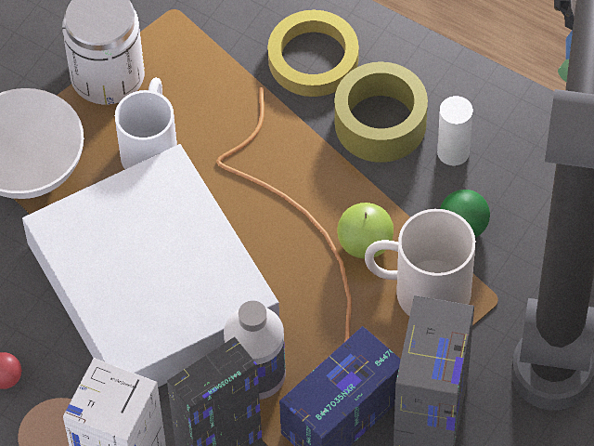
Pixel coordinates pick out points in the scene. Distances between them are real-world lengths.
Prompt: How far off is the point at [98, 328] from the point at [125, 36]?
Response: Around 0.35 m.

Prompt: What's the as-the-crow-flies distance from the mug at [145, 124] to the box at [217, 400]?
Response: Around 0.45 m.

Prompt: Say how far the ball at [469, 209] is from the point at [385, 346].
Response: Around 0.21 m.

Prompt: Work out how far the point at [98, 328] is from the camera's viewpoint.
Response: Around 2.79 m.

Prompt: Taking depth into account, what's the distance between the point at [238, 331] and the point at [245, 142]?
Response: Around 0.32 m.

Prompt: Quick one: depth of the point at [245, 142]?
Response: Around 2.97 m.

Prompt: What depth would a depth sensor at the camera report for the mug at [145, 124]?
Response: Around 2.96 m.

